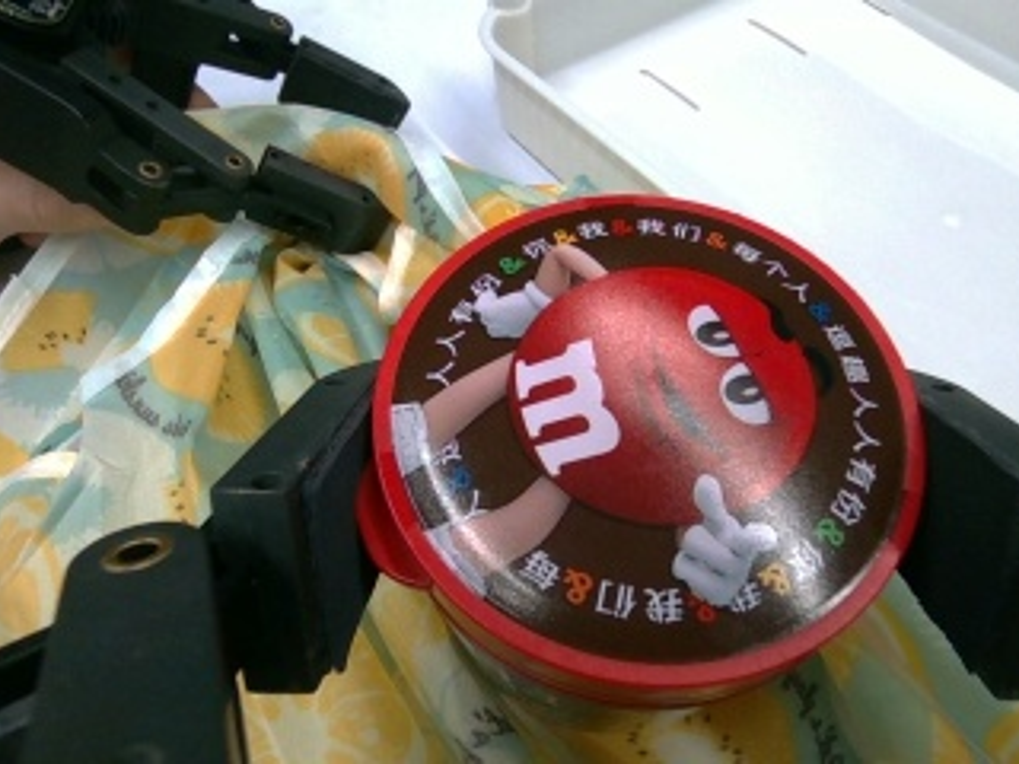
(1) Please work out how wide the red cartoon lid at (648, 431) is.
Solution: 67 mm.
(2) depth of the lemon-print cloth at (154, 342)
Solution: 161 mm.
